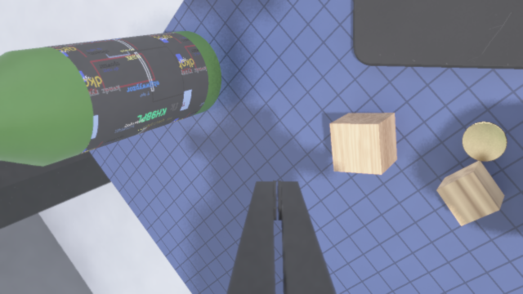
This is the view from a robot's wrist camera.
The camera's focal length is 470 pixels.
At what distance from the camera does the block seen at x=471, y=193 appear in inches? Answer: 9.5in.
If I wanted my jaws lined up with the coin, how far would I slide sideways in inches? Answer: 4.4in to the right.
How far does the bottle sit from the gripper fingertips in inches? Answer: 5.0in.
